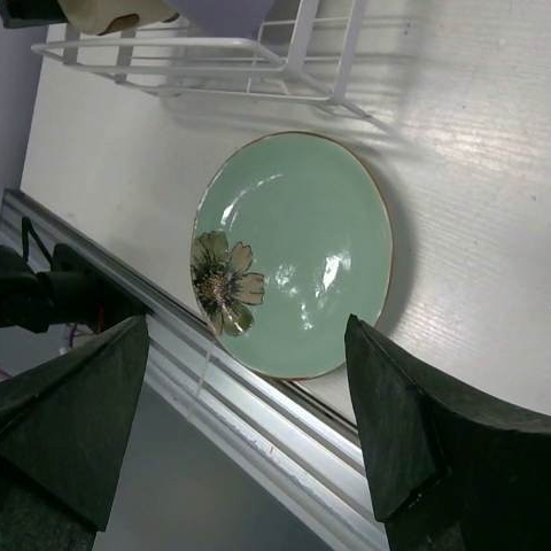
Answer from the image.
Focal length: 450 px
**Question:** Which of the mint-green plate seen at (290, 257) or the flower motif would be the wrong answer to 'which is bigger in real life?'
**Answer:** the flower motif

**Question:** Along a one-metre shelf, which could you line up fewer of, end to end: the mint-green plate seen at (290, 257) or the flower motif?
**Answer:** the mint-green plate

